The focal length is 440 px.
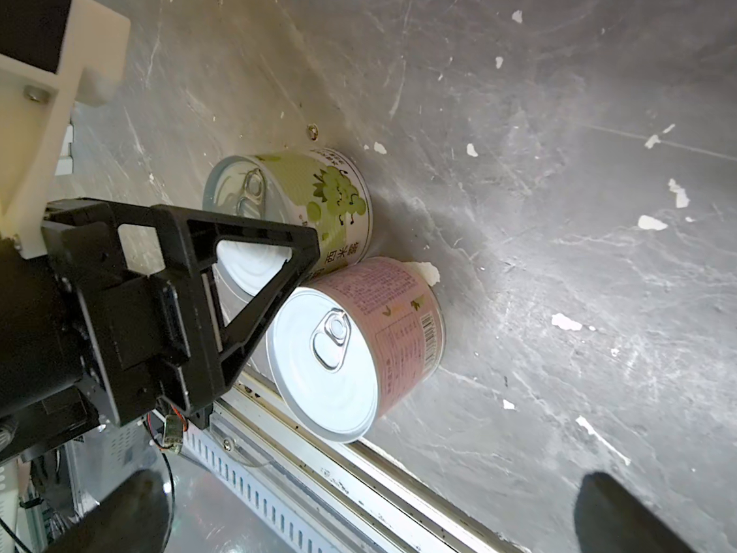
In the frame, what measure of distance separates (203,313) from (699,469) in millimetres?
208

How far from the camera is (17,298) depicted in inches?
5.73

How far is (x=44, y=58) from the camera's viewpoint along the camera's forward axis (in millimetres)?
143

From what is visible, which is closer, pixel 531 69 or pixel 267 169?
pixel 531 69

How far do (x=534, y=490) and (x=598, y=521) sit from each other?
16.5cm

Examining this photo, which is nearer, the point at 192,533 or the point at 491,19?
the point at 491,19

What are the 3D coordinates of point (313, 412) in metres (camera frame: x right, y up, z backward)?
(-0.029, -0.066, -0.236)

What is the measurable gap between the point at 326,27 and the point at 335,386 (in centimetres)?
18.5

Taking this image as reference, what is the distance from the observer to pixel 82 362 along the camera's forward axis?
0.162 meters

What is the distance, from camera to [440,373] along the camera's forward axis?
257 millimetres

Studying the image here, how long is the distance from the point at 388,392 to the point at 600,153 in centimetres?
13.4

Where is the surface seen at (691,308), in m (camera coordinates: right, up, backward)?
(0.127, -0.011, -0.177)

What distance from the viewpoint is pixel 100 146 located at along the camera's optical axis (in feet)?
1.439

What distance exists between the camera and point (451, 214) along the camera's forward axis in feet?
0.748

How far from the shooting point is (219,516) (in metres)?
0.463

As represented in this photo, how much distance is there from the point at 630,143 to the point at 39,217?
0.223m

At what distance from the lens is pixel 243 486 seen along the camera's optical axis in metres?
0.418

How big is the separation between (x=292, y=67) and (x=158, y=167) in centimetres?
18.6

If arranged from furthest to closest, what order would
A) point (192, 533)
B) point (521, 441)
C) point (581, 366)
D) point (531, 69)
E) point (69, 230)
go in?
point (192, 533), point (521, 441), point (581, 366), point (531, 69), point (69, 230)

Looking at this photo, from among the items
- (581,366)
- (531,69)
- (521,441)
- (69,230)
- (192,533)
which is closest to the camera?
(69,230)

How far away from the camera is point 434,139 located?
0.223 metres

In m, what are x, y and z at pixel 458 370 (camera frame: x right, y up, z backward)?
(0.050, -0.048, -0.250)

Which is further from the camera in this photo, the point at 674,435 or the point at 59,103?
the point at 674,435
